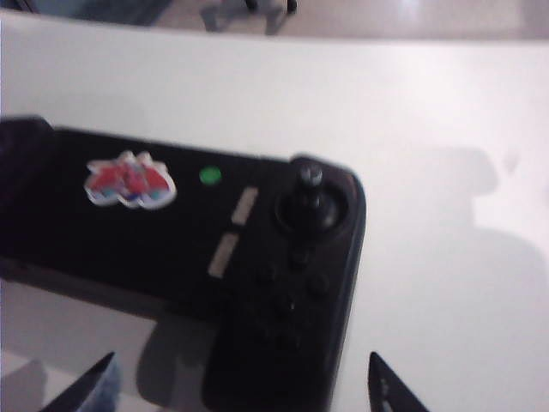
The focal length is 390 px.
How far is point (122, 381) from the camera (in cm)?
15.8
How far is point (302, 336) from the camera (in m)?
0.121
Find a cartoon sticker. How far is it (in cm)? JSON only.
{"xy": [132, 180], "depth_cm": 18.6}
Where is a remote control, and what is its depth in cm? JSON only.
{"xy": [249, 242], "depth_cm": 14.8}
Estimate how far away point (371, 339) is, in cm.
15.6
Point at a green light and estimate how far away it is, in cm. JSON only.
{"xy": [210, 175], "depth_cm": 18.3}
